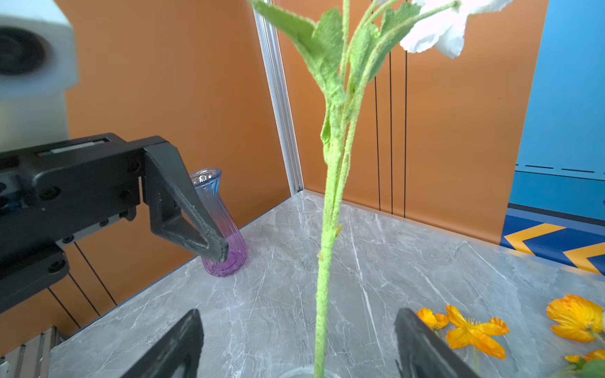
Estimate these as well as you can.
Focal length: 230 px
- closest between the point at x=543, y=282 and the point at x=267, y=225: point at x=543, y=282
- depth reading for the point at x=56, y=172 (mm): 112
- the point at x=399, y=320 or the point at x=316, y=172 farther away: point at x=316, y=172
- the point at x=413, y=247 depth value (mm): 517
